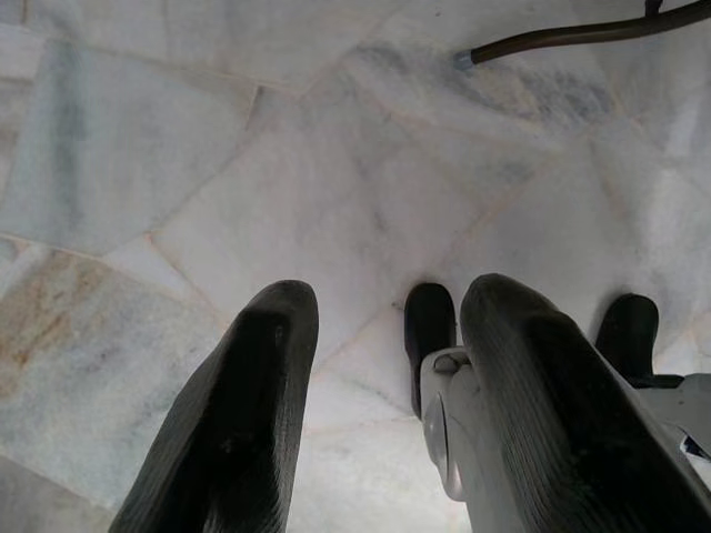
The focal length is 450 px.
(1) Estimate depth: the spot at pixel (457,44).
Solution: Measured from the camera, the spot at pixel (457,44) is 0.676 meters away.
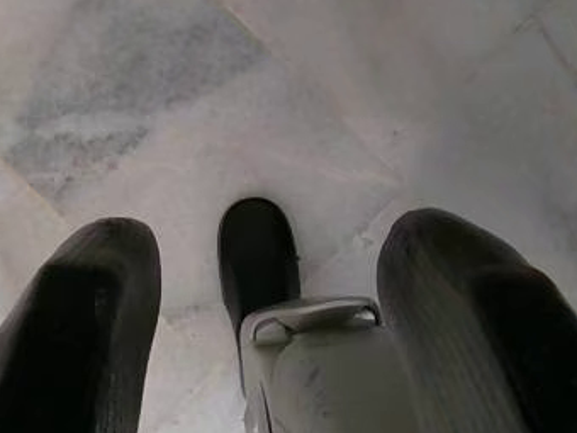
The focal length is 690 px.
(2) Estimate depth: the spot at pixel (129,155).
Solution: Measured from the camera, the spot at pixel (129,155) is 0.646 meters away.
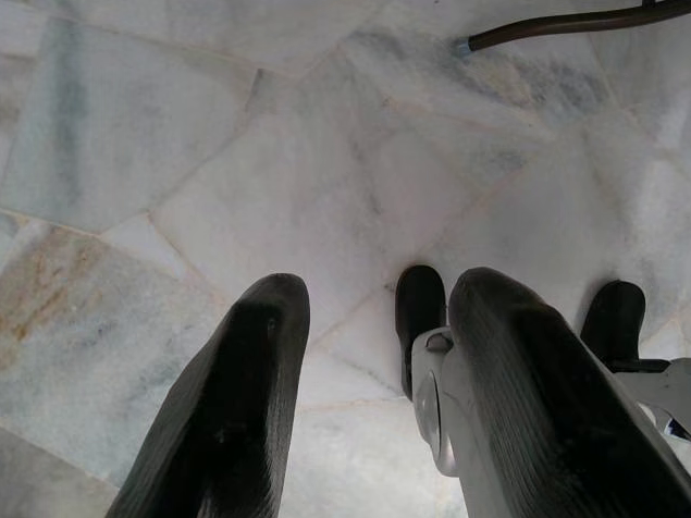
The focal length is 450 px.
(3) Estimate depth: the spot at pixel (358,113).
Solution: Measured from the camera, the spot at pixel (358,113) is 0.670 meters away.
